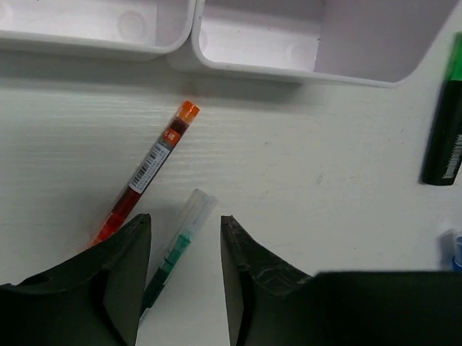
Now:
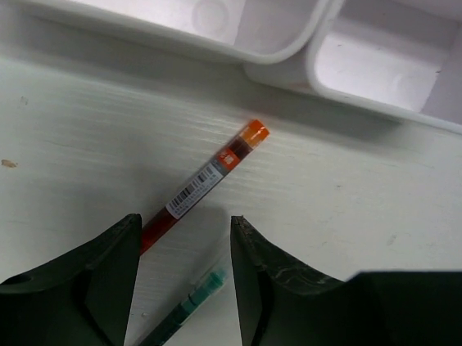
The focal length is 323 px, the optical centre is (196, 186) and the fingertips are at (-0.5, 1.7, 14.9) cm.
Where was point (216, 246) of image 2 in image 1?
[179, 212]
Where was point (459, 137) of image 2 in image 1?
[350, 86]
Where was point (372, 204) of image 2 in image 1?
[296, 152]
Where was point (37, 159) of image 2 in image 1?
[12, 167]
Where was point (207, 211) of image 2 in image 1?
[164, 183]
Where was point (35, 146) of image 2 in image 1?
[9, 156]
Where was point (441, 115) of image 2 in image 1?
[329, 71]
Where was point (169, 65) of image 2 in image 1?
[107, 69]
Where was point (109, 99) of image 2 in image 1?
[63, 106]
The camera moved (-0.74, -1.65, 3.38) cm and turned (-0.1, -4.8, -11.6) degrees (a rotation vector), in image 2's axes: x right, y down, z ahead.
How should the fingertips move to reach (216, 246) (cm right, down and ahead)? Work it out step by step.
Same point in image 1: (179, 212)
Lens distortion: small
Without the rotation = (179, 212) rotated by (0.1, 4.8, 11.6) degrees = (201, 210)
Shift in y = 210 − 246 = -36 px
Pixels from centre = 210 − 186 = 24 px
Depth = (focal length × move down − pixels from centre × move ahead) / shift = (323 × (-1.65) − 24 × 3.38) / (-36) = (-532.95 − 81.12) / (-36) = -614.07 / (-36) = 17.1 cm
Right of the camera = (x − centre x) × depth / focal length = (216 − 196) × 17.1 / 323 = 1.1 cm
Down from the camera = (y − centre y) × depth / focal length = (246 − 186) × 17.1 / 323 = 3.2 cm
Offset = (right, down, depth) − fingertips = (1.1, 3.2, 17.1) − (-0.5, 1.7, 14.9) = (1.6, 1.5, 2.2) cm
Would the fingertips close on that exact spot? no
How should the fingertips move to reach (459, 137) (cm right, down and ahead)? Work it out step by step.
Same point in image 1: (350, 86)
Lens distortion: small
Without the rotation = (350, 86) rotated by (0.1, 4.8, 11.6) degrees = (403, 118)
Shift in x = 403 − 459 = -56 px
Pixels from centre = 403 − 196 = 207 px
Depth = (focal length × move right − pixels from centre × move ahead) / shift = (323 × (-0.74) − 207 × 3.38) / (-56) = (-239.02 − 699.66) / (-56) = -938.68 / (-56) = 16.8 cm
Right of the camera ≈ 13.9 cm
Down from the camera ≈ -2.6 cm
Offset = (right, down, depth) − fingertips = (13.9, -2.6, 16.8) − (-0.5, 1.7, 14.9) = (14.4, -4.3, 1.9) cm
Would the fingertips close on that exact spot? no
